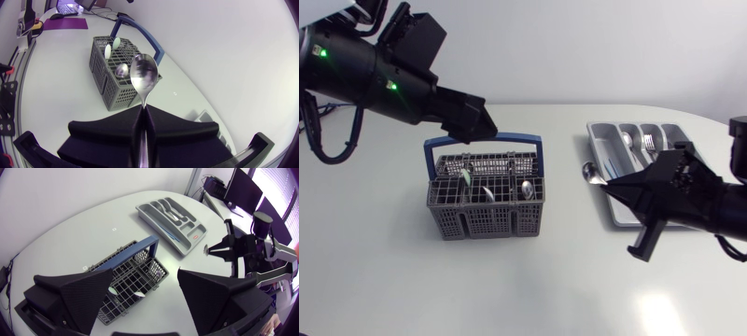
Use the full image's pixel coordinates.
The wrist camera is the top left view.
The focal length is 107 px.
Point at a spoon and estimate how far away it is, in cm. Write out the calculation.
Pixel: (143, 76)
Edge pixels: (131, 81), (156, 81)
Apparent span = 156 - 131 = 25 px
True span ≈ 2.6 cm
Depth = focal length * true span / apparent span = 107 * 2.6 / 25 = 11.1 cm
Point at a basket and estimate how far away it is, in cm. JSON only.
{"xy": [116, 74], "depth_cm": 22.5}
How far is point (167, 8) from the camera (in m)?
0.751
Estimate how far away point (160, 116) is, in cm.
6.6
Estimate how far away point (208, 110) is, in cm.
53.4
